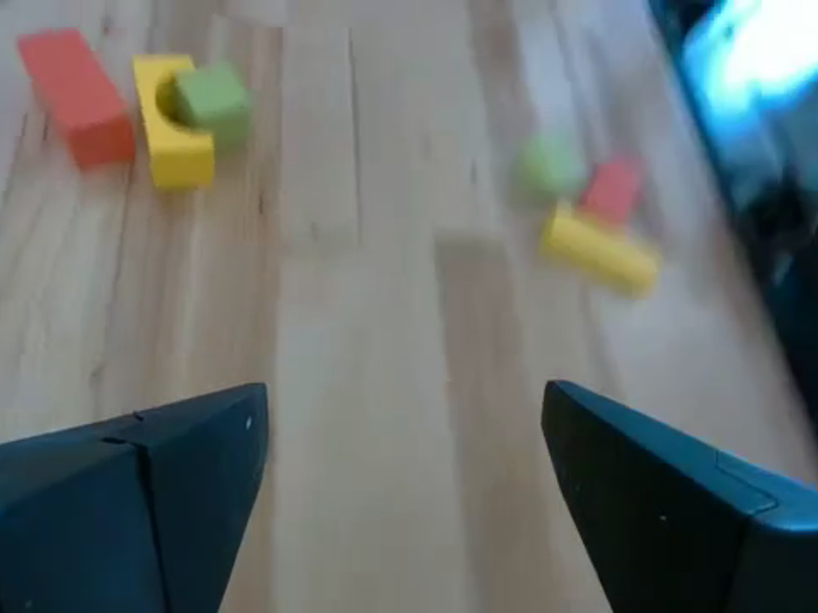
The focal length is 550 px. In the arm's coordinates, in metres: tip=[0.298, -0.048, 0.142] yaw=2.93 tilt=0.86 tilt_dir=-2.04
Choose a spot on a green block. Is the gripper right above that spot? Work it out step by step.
Green block: at (210, 92)
Going straight down, the gripper lands at: (285, 510)
Offset right in the image ≈ -0.056 m
Offset up in the image ≈ 0.195 m
Image right, in the arm's axes = (cos(yaw), sin(yaw)) = (cos(2.93), sin(2.93)) = (-0.978, 0.210)
Image up, in the arm's axes = (-sin(yaw), cos(yaw)) = (-0.210, -0.978)
Move = offset right × image right + offset up × image up = -0.056 × (-0.978, 0.210) + 0.195 × (-0.210, -0.978) = (0.014, -0.202) m
Goal = tip + move = (0.298, -0.048) + (0.014, -0.202) = (0.312, -0.250) m
Length of the move = √(0.014² + (-0.202)²) = 0.202 m
Lined up (within 0.02 m)? 0.202 ≥ 0.02, so no
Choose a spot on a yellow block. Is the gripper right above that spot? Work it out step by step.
Yellow block: at (619, 261)
Going straight down, the gripper lands at: (285, 510)
Offset right in the image ≈ 0.190 m
Offset up in the image ≈ 0.145 m
Image right, in the arm's axes = (cos(yaw), sin(yaw)) = (cos(2.93), sin(2.93)) = (-0.978, 0.210)
Image up, in the arm's axes = (-sin(yaw), cos(yaw)) = (-0.210, -0.978)
Move = offset right × image right + offset up × image up = 0.190 × (-0.978, 0.210) + 0.145 × (-0.210, -0.978) = (-0.216, -0.102) m
Goal = tip + move = (0.298, -0.048) + (-0.216, -0.102) = (0.082, -0.150) m
Length of the move = √((-0.216)² + (-0.102)²) = 0.239 m
Lined up (within 0.02 m)? 0.239 ≥ 0.02, so no
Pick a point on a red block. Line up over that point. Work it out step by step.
Red block: at (77, 94)
Going straight down, the gripper lands at: (285, 510)
Offset right in the image ≈ -0.116 m
Offset up in the image ≈ 0.179 m
Image right, in the arm's axes = (cos(yaw), sin(yaw)) = (cos(2.93), sin(2.93)) = (-0.978, 0.210)
Image up, in the arm's axes = (-sin(yaw), cos(yaw)) = (-0.210, -0.978)
Move = offset right × image right + offset up × image up = -0.116 × (-0.978, 0.210) + 0.179 × (-0.210, -0.978) = (0.076, -0.199) m
Goal = tip + move = (0.298, -0.048) + (0.076, -0.199) = (0.374, -0.247) m
Length of the move = √(0.076² + (-0.199)²) = 0.213 m
Lined up to begin with (within 0.02 m)? 0.213 ≥ 0.02, so no
